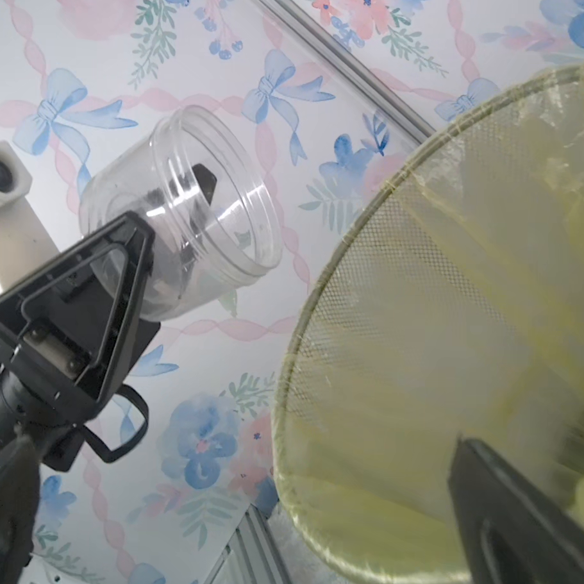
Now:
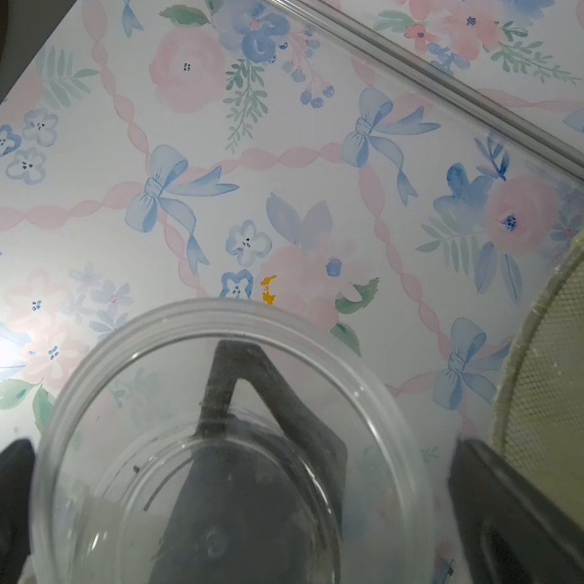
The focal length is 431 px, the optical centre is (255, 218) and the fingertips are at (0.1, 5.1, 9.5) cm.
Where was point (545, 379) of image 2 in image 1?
[342, 294]
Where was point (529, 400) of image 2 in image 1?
[327, 309]
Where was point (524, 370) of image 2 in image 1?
[328, 286]
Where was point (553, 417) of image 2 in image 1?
[343, 323]
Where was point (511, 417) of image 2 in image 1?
[311, 320]
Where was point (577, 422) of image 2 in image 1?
[358, 326]
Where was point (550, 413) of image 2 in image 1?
[341, 320]
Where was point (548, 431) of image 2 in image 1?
[337, 333]
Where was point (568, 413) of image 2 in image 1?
[353, 319]
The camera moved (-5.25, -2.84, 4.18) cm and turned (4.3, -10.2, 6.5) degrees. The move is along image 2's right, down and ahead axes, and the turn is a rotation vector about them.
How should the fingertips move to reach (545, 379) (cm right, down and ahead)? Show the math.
Match in image 1: (342, 294)
Lens distortion: small
Corrected for the turn = (342, 294) rotated by (-4.3, 10.2, -6.5) degrees = (439, 317)
Parallax in x = 439 − 545 = -106 px
Pixels from centre = 439 − 255 = 184 px
Depth = (focal length × move right − pixels from centre × move ahead) ÷ parallax = (431 × (-5.25) − 184 × 4.18) ÷ (-106) = (-2262.75 − 769.12) ÷ (-106) = -3031.87 ÷ (-106) = 28.6 cm
Right of the camera ≈ 19.3 cm
Down from the camera ≈ 10.0 cm
Offset = (right, down, depth) − fingertips = (19.3, 10.0, 28.6) − (0.1, 5.1, 9.5) = (19.2, 4.9, 19.1) cm
Between the fingers? no
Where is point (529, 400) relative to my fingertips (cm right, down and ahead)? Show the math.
Match in image 1: (327, 309)
Lens distortion: small
Corrected for the turn = (327, 309) rotated by (-4.3, 10.2, -6.5) degrees = (424, 335)
Parallax in x = 424 − 529 = -105 px
Pixels from centre = 424 − 255 = 169 px
Depth = (focal length × move right − pixels from centre × move ahead) ÷ parallax = (431 × (-5.25) − 169 × 4.18) ÷ (-105) = (-2262.75 − 706.42) ÷ (-105) = -2969.17 ÷ (-105) = 28.3 cm
Right of the camera ≈ 18.1 cm
Down from the camera ≈ 11.2 cm
Offset = (right, down, depth) − fingertips = (18.1, 11.2, 28.3) − (0.1, 5.1, 9.5) = (18.0, 6.1, 18.8) cm
Between the fingers? no
